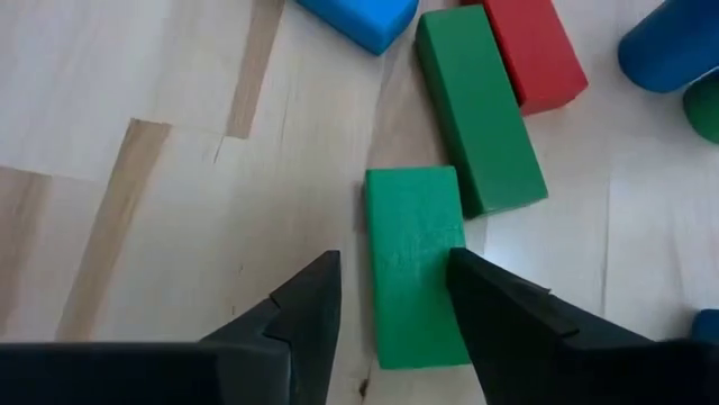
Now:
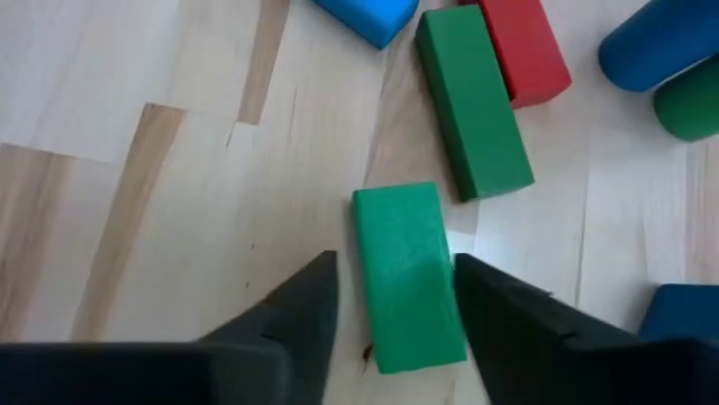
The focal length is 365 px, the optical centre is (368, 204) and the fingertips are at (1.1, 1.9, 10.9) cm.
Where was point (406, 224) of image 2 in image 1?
[418, 211]
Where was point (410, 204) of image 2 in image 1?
[423, 187]
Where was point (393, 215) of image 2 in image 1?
[405, 199]
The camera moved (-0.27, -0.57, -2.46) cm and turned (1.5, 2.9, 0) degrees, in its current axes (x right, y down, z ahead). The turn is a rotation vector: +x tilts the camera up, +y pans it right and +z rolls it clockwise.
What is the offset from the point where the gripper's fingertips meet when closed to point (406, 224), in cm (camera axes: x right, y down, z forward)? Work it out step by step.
Match in image 1: (418, 211)
Lens distortion: small
Without the rotation = (418, 211) rotated by (-1.5, -2.9, 0) degrees = (399, 221)
Shift in x = 399 - 406 = -7 px, too small to triangulate
Depth by eye ≈ 12.4 cm
Right of the camera = (x - centre x) * depth / focal length = (406 - 368) * 12.4 / 365 = 1.3 cm
Down from the camera = (y - centre y) * depth / focal length = (224 - 204) * 12.4 / 365 = 0.7 cm
From the fingertips = (right, down, depth) - fingertips = (1.3, 0.7, 12.4) - (1.1, 1.9, 10.9) = (0.2, -1.2, 1.5) cm
Between the fingers? no
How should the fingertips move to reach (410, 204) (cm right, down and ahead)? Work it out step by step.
Match in image 1: (423, 187)
Lens distortion: small
Without the rotation = (423, 187) rotated by (-1.5, -2.9, 0) degrees = (404, 197)
Shift in y = 197 - 204 = -7 px, too small to triangulate
Depth by eye ≈ 12.5 cm
Right of the camera = (x - centre x) * depth / focal length = (410 - 368) * 12.5 / 365 = 1.4 cm
Down from the camera = (y - centre y) * depth / focal length = (204 - 204) * 12.5 / 365 = 0.0 cm
From the fingertips = (right, down, depth) - fingertips = (1.4, 0.0, 12.5) - (1.1, 1.9, 10.9) = (0.3, -1.9, 1.6) cm
Between the fingers? no
